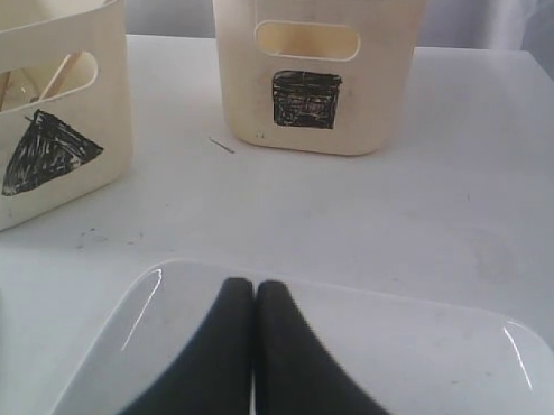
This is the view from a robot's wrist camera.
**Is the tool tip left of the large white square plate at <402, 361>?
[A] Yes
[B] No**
[A]

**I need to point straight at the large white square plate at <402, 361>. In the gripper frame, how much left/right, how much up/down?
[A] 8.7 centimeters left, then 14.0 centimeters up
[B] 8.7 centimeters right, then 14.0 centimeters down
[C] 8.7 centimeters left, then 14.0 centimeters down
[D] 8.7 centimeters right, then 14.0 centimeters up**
[B]

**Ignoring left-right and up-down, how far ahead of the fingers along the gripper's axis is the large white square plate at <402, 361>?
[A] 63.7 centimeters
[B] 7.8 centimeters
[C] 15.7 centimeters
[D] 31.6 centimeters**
[C]

